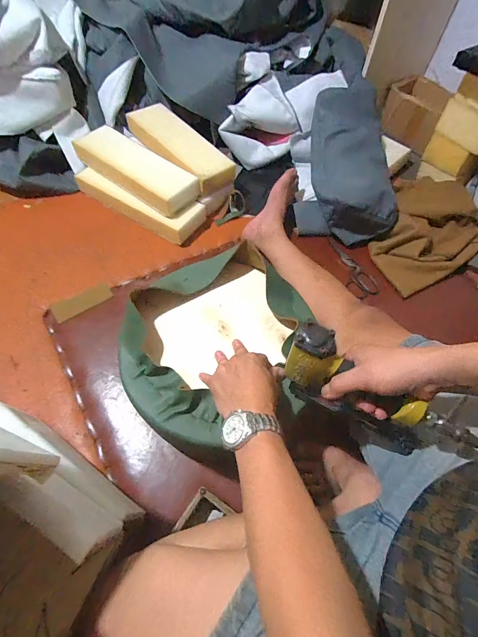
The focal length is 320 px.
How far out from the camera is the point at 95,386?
67.1 centimetres

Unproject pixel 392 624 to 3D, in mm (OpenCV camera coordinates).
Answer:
(141, 282, 292)

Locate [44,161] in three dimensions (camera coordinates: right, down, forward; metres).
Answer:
(-0.538, -0.436, 0.876)

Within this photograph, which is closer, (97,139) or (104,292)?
(104,292)

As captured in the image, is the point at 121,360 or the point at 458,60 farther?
the point at 458,60

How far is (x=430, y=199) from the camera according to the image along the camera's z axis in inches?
35.10

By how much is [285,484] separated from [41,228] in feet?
2.92

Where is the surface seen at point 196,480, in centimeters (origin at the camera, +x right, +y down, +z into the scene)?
(-7.9, 30.3, 59.0)

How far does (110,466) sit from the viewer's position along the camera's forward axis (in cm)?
59.5

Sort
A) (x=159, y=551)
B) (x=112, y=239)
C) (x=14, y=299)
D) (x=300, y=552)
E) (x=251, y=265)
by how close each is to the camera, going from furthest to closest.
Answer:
(x=112, y=239)
(x=14, y=299)
(x=251, y=265)
(x=159, y=551)
(x=300, y=552)

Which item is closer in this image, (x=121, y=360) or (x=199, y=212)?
(x=121, y=360)

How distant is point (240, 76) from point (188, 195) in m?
0.42

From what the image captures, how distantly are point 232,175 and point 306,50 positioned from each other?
16.87 inches

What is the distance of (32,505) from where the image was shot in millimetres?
332

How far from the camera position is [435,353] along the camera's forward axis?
1.127ft

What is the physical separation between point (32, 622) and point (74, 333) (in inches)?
19.62

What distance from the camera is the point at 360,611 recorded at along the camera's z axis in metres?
0.23

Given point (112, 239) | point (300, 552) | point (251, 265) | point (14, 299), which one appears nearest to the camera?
point (300, 552)

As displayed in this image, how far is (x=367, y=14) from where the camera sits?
1139mm

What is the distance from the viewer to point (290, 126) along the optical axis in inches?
37.89

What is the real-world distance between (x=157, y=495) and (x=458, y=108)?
113.7 centimetres

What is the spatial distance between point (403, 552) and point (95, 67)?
1306 mm

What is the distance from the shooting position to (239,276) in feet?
2.01
